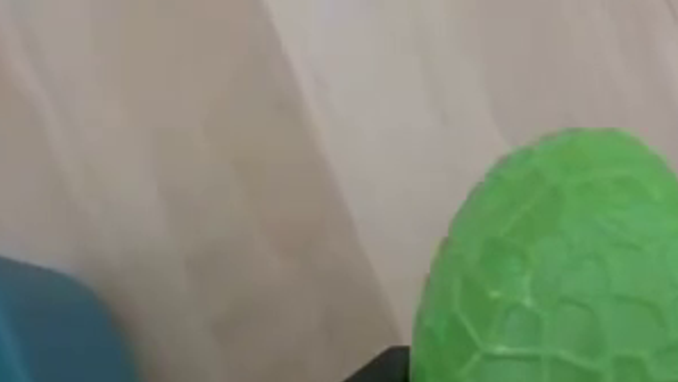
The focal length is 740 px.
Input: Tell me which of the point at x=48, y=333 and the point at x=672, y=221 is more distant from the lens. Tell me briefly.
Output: The point at x=48, y=333 lies farther out.
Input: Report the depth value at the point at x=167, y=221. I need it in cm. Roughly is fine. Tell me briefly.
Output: About 21 centimetres.
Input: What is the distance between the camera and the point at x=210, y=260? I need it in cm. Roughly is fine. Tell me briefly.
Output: Approximately 21 centimetres.
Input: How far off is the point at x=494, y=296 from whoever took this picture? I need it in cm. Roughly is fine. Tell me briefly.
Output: Close to 7 centimetres.
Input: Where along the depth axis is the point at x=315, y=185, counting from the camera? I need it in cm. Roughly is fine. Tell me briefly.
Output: About 21 centimetres from the camera.
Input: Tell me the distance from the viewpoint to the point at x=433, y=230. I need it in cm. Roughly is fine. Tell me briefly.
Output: I'd say 20 centimetres.
